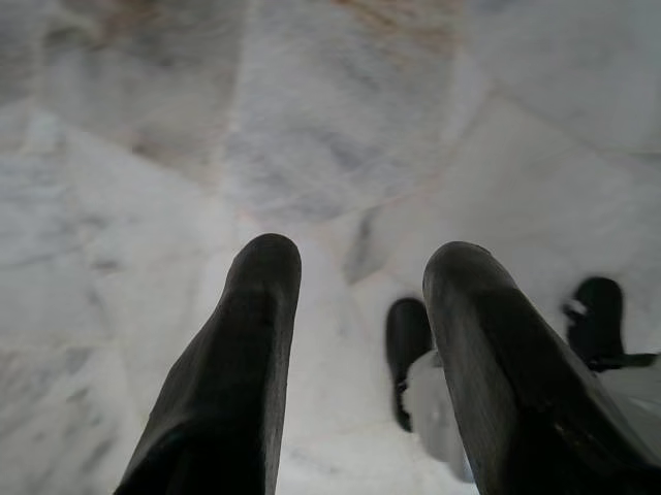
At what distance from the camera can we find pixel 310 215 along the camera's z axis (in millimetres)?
647

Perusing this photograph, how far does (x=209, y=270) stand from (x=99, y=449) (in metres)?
0.356

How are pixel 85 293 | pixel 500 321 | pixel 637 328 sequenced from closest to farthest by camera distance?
pixel 500 321 → pixel 637 328 → pixel 85 293

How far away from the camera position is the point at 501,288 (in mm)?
78

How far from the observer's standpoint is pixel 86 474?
2.304 ft

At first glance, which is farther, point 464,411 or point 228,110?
point 228,110

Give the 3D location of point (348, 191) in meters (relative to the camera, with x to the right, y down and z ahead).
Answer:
(0.024, -0.086, 0.640)

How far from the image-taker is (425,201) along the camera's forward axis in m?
0.632

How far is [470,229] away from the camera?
62.8cm

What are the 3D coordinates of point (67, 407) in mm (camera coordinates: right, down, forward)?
(-442, 267, 700)

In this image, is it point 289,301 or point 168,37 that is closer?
point 289,301

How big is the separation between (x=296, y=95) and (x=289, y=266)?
599 mm

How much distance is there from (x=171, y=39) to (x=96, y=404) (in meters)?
0.628

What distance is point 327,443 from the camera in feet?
2.149

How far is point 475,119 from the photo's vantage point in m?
0.625

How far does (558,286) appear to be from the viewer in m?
0.621

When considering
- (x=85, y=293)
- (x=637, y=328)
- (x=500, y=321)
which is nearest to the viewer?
(x=500, y=321)

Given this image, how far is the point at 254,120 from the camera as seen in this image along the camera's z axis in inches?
25.72

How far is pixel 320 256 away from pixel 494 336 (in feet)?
1.909

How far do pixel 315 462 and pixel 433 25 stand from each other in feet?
2.274

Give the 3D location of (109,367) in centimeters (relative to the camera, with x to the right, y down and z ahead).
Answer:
(-36.5, 19.6, 68.9)

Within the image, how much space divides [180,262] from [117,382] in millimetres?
226
